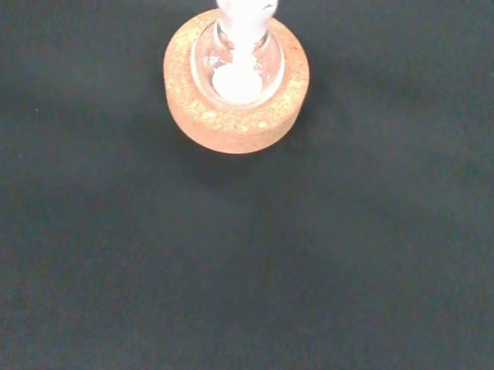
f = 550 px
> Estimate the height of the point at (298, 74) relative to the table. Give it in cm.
About 2.8 centimetres.
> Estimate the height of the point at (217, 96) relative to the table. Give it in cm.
About 3.3 centimetres.
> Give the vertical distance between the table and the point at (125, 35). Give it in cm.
About 0.0 centimetres.
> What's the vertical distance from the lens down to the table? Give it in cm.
About 28.4 centimetres.
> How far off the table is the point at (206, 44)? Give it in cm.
About 4.5 centimetres.
